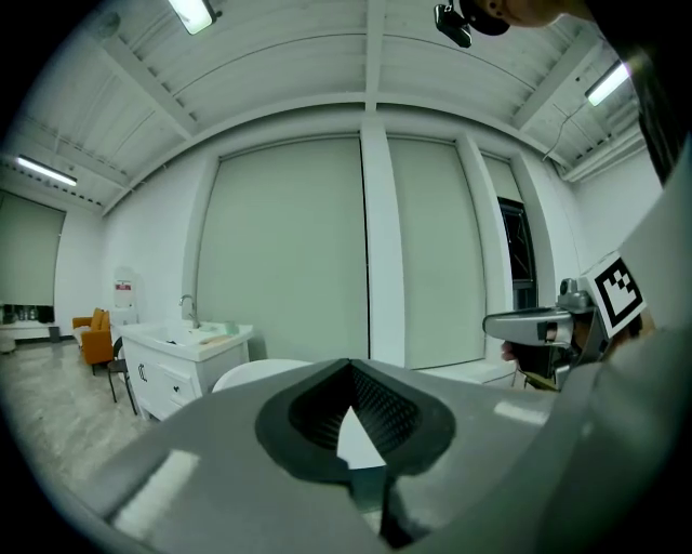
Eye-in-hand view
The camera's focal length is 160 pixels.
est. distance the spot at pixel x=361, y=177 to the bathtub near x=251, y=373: 60.3 in
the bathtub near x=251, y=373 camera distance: 27.4 in
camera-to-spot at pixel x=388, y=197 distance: 41.0 in
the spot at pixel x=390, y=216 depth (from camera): 40.6 in
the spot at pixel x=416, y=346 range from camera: 43.4 in
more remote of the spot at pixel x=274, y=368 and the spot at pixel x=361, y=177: the spot at pixel x=361, y=177
